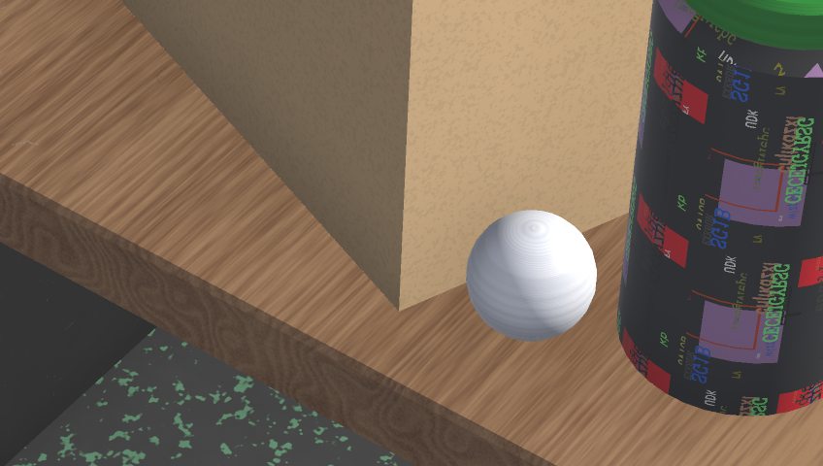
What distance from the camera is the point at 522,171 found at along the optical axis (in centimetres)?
88.3

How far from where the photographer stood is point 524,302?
2.818ft

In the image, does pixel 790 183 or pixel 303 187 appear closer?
pixel 790 183

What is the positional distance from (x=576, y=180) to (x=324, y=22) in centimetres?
9.4

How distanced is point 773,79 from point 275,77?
19.0cm

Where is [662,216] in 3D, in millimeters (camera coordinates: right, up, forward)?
(68, 4, 824)

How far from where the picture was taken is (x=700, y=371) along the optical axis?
848mm

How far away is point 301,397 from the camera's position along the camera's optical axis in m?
0.90

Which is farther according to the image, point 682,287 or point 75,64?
point 75,64

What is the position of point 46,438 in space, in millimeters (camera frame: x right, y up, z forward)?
(-229, -129, 1901)

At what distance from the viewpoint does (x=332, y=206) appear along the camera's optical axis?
0.91 metres

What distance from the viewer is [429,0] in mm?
814

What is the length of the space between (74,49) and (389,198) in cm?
15.4

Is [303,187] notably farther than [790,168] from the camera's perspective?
Yes

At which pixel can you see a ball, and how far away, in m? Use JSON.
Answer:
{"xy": [531, 275], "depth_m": 0.857}

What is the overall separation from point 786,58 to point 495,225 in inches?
5.09

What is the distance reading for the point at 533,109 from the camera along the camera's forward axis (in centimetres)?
86.8

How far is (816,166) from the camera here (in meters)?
0.79
